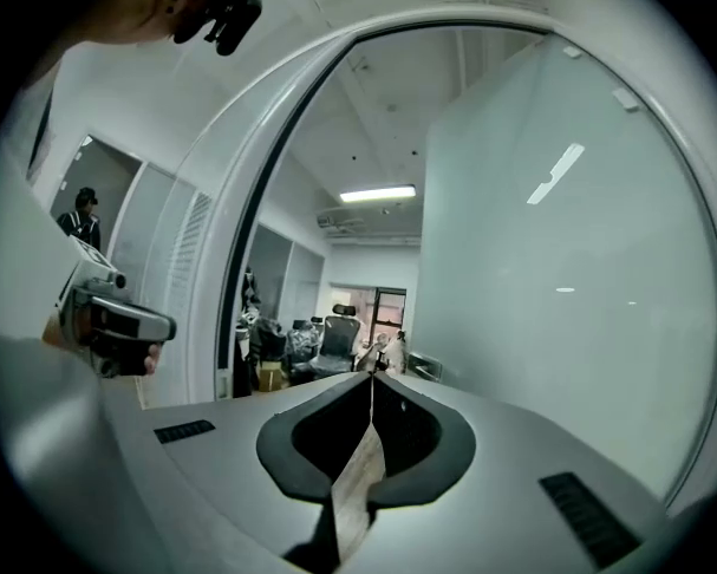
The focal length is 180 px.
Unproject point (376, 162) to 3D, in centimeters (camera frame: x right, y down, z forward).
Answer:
(29.0, -214.6, 268.7)

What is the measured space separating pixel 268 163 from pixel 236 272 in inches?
9.03

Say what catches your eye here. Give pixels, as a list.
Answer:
- person [79,215]

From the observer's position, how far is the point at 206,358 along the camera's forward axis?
0.241 meters

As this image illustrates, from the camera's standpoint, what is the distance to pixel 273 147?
0.987 ft

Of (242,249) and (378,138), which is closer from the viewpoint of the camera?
(242,249)

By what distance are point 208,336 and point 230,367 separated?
0.252 feet

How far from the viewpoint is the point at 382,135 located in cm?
213.4

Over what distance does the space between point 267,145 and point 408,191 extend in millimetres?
2647

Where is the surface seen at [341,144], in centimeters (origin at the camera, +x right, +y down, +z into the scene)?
(-28.6, -230.8, 243.5)

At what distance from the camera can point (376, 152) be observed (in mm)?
2484

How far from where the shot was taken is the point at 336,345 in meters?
2.407

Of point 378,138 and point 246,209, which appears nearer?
point 246,209

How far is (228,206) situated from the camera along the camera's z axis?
0.270 m

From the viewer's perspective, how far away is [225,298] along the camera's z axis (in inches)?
10.61

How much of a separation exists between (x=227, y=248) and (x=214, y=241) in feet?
0.095

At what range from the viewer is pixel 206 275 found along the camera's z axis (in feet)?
0.827
